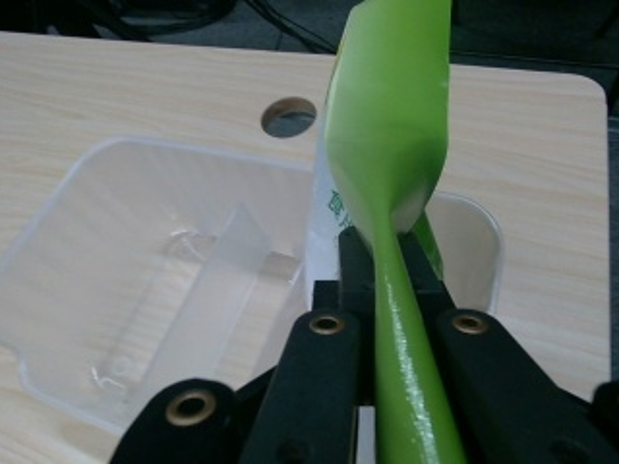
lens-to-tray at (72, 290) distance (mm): 258
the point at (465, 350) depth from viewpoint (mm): 64
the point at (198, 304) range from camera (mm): 229
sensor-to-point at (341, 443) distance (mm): 48
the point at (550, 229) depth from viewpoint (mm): 268
